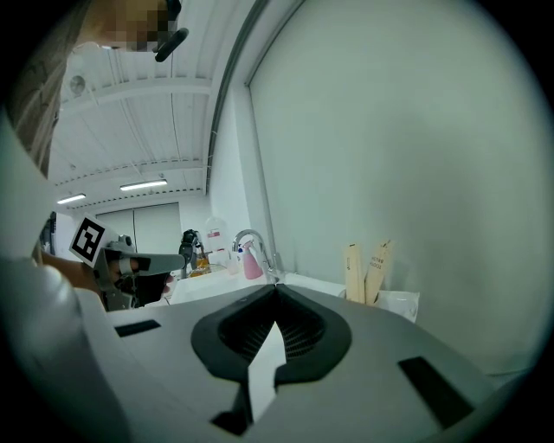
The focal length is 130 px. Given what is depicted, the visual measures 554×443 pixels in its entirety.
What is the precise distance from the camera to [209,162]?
9.097 feet

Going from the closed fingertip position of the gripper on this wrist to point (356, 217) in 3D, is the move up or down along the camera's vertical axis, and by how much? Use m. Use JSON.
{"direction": "up", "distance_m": 0.058}

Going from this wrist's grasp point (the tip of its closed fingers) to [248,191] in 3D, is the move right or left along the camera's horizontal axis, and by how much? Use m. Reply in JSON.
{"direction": "left", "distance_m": 0.186}

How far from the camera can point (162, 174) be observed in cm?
280.7

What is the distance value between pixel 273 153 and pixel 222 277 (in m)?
0.897

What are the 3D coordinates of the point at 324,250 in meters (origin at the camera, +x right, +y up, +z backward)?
(0.210, -0.140, -0.553)

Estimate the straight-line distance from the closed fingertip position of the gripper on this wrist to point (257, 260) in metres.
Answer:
0.643

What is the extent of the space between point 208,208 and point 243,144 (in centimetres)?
439.3

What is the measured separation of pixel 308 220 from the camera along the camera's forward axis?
2.020ft

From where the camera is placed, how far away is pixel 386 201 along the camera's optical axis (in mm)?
325

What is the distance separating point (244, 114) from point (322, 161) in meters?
0.951

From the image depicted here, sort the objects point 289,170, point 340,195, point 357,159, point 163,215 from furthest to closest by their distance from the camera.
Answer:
point 163,215
point 289,170
point 340,195
point 357,159

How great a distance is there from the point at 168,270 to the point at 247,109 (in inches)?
54.11

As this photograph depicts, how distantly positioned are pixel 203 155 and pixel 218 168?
1016 millimetres

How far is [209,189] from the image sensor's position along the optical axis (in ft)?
14.156

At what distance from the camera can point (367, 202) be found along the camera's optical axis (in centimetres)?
37.7

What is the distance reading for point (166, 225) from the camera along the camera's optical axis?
391.6 centimetres

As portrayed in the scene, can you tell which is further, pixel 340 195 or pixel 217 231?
pixel 217 231

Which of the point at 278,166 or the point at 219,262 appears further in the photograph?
the point at 219,262

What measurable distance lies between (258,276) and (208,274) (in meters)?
0.470

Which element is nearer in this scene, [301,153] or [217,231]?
[301,153]

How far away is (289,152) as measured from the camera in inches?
26.36

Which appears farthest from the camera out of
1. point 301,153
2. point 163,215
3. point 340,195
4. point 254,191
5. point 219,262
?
point 163,215

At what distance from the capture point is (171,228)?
13.086 feet

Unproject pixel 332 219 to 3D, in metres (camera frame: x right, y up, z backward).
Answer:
(0.225, -0.001, -0.502)

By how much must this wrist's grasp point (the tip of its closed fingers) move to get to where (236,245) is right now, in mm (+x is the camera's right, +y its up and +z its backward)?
(-152, -51, -393)

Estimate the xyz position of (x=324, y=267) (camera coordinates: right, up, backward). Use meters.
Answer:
(0.216, -0.223, -0.557)
